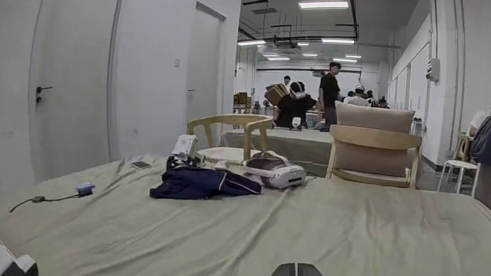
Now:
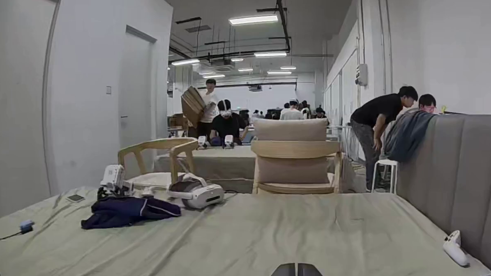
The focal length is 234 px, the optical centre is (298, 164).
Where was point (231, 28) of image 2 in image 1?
[298, 12]
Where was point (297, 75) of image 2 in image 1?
[362, 64]
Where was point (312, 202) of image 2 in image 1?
[395, 195]
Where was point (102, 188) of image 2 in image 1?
[173, 157]
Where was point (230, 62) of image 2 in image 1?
[296, 46]
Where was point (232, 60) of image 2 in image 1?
[298, 44]
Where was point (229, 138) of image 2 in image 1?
[297, 120]
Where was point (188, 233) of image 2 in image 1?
[274, 214]
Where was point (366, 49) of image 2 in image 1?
[439, 43]
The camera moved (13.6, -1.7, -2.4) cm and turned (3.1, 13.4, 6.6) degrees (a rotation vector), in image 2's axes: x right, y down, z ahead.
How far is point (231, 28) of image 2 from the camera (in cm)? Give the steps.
Match in image 1: (298, 12)
Lens distortion: too large to triangulate
Depth by eye: about 752.8 cm
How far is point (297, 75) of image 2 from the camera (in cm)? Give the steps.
Match in image 1: (362, 64)
Lens distortion: too large to triangulate
Depth by eye: about 738.2 cm
